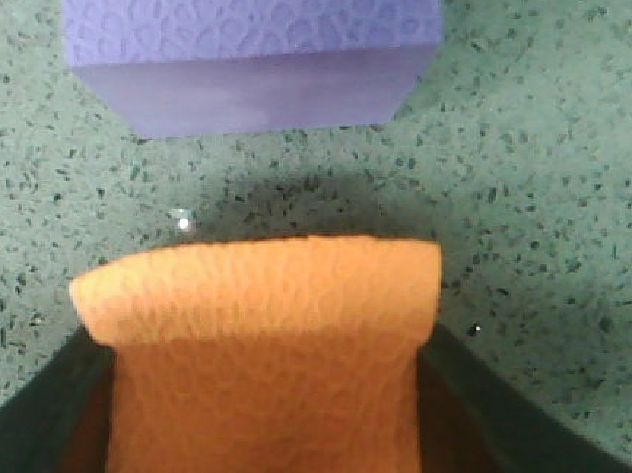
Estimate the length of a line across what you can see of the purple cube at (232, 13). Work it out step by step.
Real size ≈ 6.0 cm
Edge pixels: (63, 13), (440, 13)
Size in pixels = 440 - 63 = 377 px
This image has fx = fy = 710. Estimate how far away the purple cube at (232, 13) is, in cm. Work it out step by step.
Depth = focal length × real size / size in pixels = 710 × 6.0 / 377 = 11.3 cm
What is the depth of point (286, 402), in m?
0.103
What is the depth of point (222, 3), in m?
0.114
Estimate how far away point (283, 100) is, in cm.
14.2
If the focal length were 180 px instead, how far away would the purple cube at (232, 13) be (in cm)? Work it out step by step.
Depth = focal length × real size / size in pixels = 180 × 6.0 / 377 = 2.9 cm
